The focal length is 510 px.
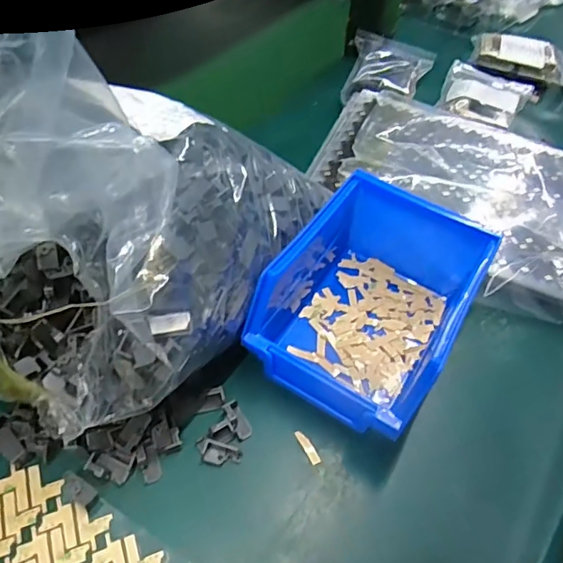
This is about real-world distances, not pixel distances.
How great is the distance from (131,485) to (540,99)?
1.842 ft

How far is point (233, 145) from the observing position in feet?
1.003

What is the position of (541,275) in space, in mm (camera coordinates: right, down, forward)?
(186, -4, 364)

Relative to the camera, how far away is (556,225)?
0.395 m

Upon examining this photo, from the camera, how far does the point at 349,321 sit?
0.346 meters

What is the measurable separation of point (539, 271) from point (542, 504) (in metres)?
0.161

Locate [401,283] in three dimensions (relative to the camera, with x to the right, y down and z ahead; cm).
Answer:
(8.8, 0.2, 37.2)

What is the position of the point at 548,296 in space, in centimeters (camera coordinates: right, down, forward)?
(18.9, 1.0, 35.9)

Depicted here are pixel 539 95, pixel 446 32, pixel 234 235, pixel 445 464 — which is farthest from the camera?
pixel 446 32

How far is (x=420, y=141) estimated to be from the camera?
1.516 feet

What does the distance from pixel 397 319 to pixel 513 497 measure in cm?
12.5

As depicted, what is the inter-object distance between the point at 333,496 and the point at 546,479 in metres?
0.124

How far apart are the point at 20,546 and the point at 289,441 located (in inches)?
5.77

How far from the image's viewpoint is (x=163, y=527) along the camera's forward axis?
263mm

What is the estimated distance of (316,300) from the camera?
0.357m

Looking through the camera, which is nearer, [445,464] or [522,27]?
[445,464]

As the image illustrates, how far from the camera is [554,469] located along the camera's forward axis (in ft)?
0.966

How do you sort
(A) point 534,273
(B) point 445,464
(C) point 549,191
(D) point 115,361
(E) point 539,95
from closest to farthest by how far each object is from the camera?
(D) point 115,361
(B) point 445,464
(A) point 534,273
(C) point 549,191
(E) point 539,95

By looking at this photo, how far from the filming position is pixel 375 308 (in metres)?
0.354

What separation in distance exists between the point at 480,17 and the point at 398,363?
0.508 m

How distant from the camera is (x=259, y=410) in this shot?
306 millimetres

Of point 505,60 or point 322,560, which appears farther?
point 505,60

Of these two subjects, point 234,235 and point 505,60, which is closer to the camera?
point 234,235
